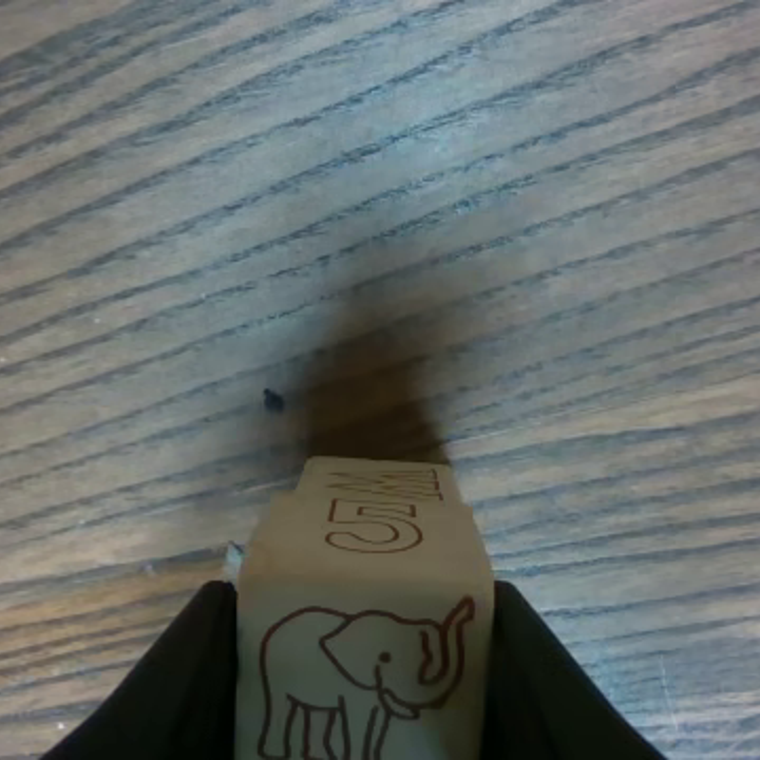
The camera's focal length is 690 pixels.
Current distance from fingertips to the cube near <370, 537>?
0.013m
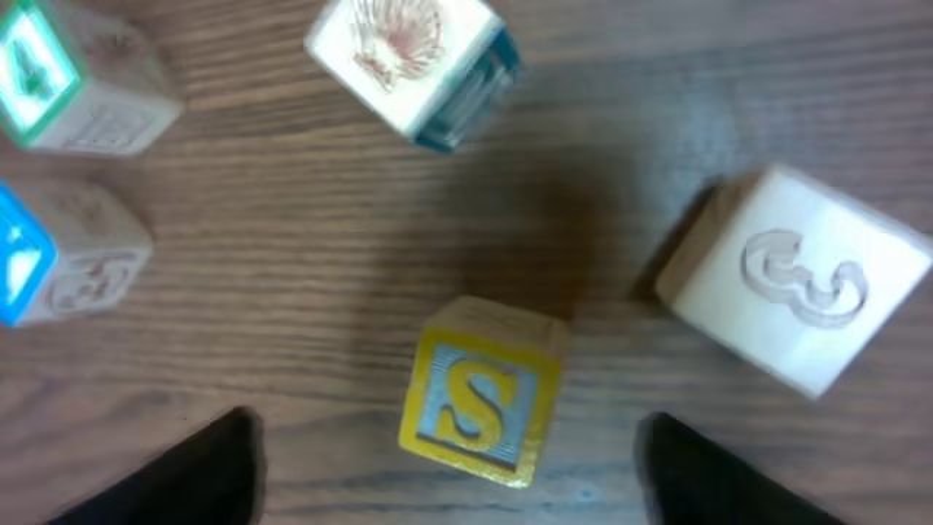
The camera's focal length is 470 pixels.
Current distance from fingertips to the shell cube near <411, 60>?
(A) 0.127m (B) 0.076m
(B)
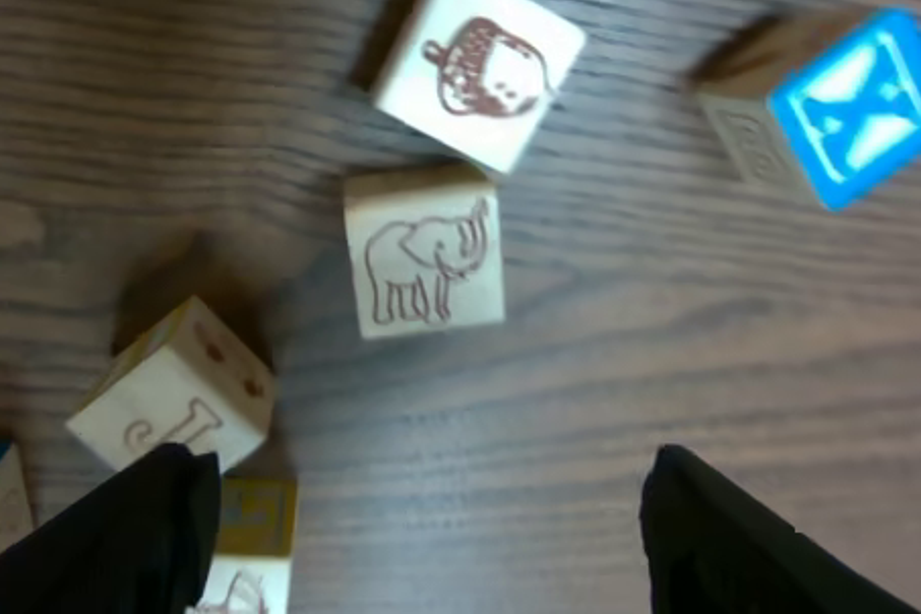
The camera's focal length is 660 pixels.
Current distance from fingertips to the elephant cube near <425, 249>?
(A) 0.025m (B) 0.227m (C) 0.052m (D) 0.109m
(C)
